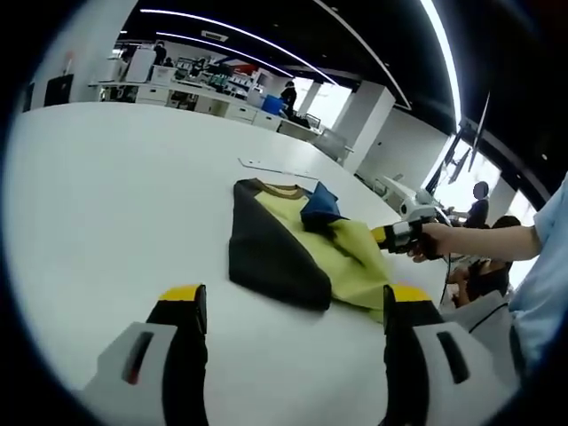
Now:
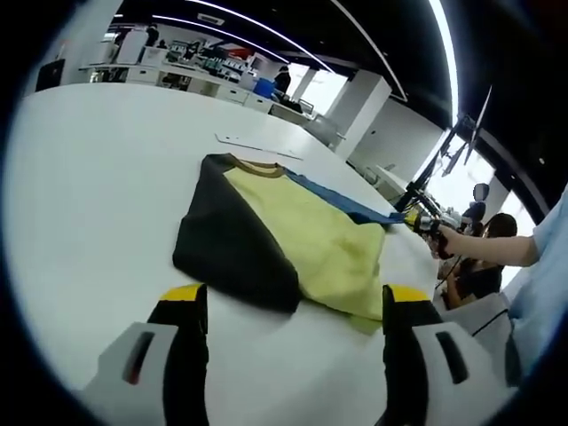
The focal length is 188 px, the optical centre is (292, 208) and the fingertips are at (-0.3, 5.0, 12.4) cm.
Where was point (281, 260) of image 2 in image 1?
[316, 268]
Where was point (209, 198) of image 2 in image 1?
[247, 221]
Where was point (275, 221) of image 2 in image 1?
[304, 236]
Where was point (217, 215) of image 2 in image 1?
[257, 234]
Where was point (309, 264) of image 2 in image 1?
[336, 271]
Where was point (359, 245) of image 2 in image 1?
[373, 251]
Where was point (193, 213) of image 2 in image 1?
[236, 235]
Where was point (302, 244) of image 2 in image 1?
[328, 254]
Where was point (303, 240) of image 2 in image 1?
[329, 250]
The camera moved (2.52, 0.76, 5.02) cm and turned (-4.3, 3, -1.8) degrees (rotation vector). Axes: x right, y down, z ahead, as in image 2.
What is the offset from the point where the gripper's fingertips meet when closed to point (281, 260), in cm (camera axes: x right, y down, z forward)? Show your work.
In image 1: (316, 268)
Lens distortion: small
Without the rotation = (316, 268) rotated by (4.3, -3, 1.8) degrees = (304, 253)
Shift in x = 304 - 281 = 23 px
Pixels from centre = 304 - 292 = 12 px
Depth = (focal length * move right - pixels from centre * move ahead) / shift = (188 * 2.52 - 12 * 5.02) / 23 = (473.76 - 60.24) / 23 = 413.52 / 23 = 18.0 cm
Right of the camera = (x - centre x) * depth / focal length = (281 - 292) * 18.0 / 188 = -1.1 cm
Down from the camera = (y - centre y) * depth / focal length = (260 - 208) * 18.0 / 188 = 5.0 cm
Offset = (right, down, depth) - fingertips = (-1.1, 5.0, 18.0) - (-0.3, 5.0, 12.4) = (-0.8, 0.0, 5.6) cm
If I closed now, would that point be between the fingertips? no
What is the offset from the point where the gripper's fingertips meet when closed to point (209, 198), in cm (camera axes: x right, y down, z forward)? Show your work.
In image 1: (247, 221)
Lens distortion: too large to triangulate
Estimated depth: about 21.8 cm
Right of the camera: about -10.5 cm
Down from the camera: about -1.3 cm
Offset = (right, down, depth) - fingertips = (-10.5, -1.3, 21.8) - (-0.3, 5.0, 12.4) = (-10.2, -6.3, 9.4) cm
If I closed now, would that point be between the fingertips? no
